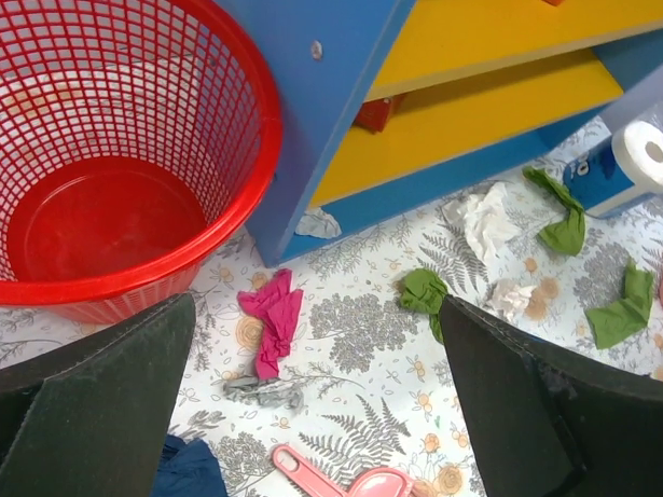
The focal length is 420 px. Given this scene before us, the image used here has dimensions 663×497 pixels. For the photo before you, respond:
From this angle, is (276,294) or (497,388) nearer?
(497,388)

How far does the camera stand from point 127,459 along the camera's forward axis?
98 mm

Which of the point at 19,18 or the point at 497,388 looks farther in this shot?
the point at 19,18

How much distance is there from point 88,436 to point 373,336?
1.337 feet

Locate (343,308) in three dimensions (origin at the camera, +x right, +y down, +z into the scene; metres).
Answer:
(0.013, 0.068, 0.476)

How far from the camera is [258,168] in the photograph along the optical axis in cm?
25.5

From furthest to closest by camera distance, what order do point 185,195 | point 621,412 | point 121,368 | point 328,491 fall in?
point 185,195 > point 328,491 > point 121,368 > point 621,412

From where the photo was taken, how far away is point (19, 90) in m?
0.333

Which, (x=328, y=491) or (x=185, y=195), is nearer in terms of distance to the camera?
(x=328, y=491)

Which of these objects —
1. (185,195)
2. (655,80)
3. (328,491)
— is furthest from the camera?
(655,80)

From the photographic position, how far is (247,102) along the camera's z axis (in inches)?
11.85

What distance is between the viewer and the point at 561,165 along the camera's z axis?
2.253ft

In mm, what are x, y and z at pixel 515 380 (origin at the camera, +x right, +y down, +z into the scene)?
(41, 29, 94)

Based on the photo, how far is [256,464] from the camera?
388 millimetres

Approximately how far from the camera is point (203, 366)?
1.337ft

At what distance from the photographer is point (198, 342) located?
0.414 metres

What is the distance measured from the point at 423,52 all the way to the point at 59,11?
0.863 feet

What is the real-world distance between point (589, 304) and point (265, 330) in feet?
1.492

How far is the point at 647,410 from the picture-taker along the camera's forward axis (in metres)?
0.057

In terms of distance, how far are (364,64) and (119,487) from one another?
0.199 m

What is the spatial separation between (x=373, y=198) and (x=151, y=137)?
0.265 m

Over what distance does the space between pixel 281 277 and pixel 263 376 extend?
108 mm

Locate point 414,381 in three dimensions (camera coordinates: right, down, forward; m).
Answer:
(0.092, 0.147, 0.468)
